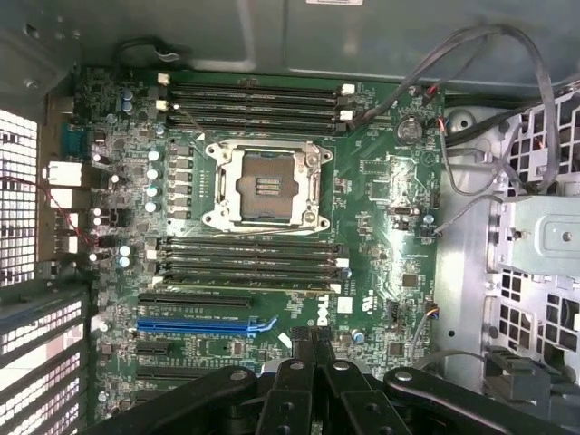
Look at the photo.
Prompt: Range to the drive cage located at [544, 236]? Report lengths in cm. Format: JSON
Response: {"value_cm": 22.0}

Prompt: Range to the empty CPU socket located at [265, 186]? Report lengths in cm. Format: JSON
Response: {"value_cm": 29.0}

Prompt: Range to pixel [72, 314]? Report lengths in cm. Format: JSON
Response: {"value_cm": 26.8}

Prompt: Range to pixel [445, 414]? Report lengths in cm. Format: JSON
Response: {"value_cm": 8.5}

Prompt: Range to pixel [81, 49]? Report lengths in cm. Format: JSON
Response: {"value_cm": 25.5}

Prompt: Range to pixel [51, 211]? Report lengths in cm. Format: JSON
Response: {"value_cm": 26.5}

